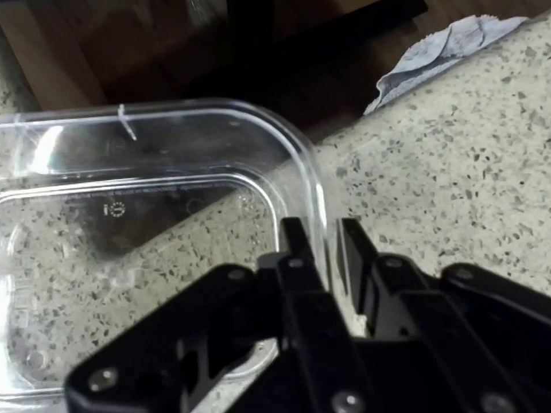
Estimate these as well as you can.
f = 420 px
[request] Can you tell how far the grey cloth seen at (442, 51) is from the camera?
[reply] about 33.8 centimeters
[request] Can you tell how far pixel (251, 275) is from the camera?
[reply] about 12.2 centimeters
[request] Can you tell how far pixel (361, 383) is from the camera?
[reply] about 7.5 centimeters
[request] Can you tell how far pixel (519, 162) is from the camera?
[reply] about 22.1 centimeters
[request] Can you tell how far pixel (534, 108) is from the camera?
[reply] about 22.7 centimeters
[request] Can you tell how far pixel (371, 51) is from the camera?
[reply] about 116.0 centimeters
